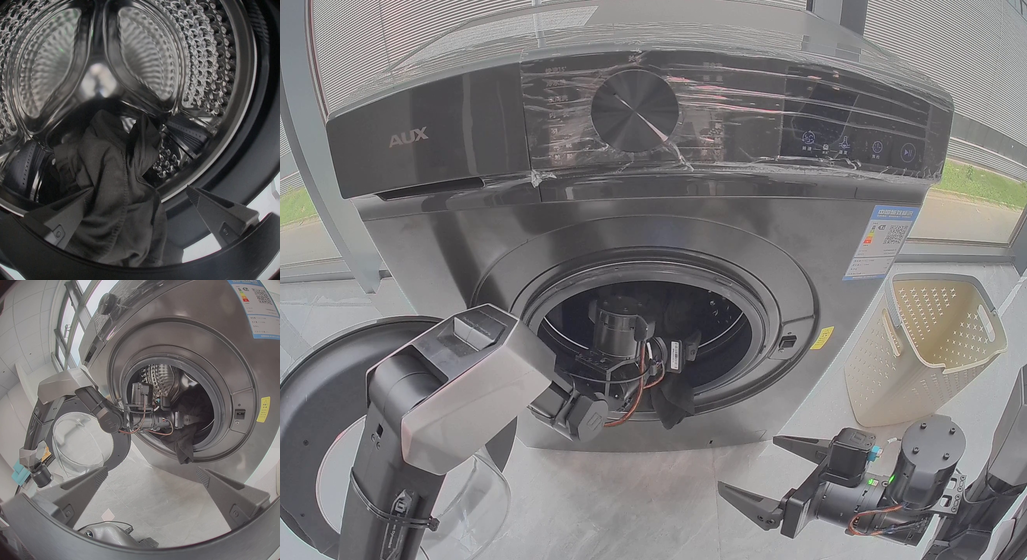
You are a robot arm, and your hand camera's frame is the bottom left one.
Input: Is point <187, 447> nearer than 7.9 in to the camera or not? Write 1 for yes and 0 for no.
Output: 0
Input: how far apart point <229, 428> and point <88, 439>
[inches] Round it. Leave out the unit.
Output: 19
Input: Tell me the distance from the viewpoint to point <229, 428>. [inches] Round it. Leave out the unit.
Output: 6
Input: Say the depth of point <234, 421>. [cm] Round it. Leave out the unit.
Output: 14
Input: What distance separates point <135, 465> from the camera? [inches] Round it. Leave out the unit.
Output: 29
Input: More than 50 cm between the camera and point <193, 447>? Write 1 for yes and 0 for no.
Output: 0
